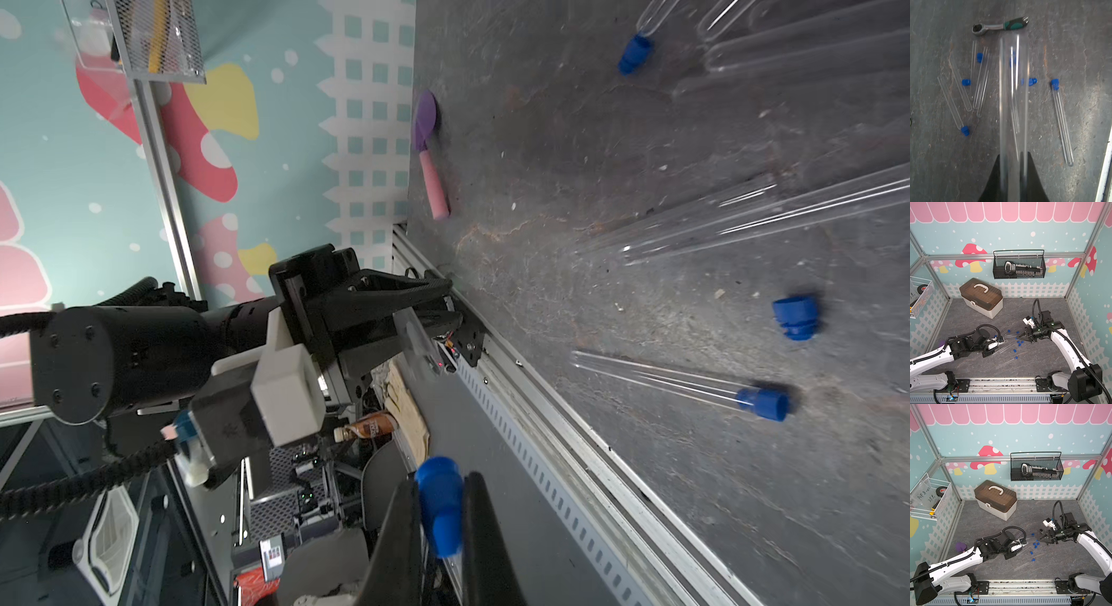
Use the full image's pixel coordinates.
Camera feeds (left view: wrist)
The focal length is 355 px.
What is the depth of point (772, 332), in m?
0.208
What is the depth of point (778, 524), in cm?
21.7
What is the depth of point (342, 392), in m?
0.230
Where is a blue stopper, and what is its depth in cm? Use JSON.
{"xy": [437, 511], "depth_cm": 8.3}
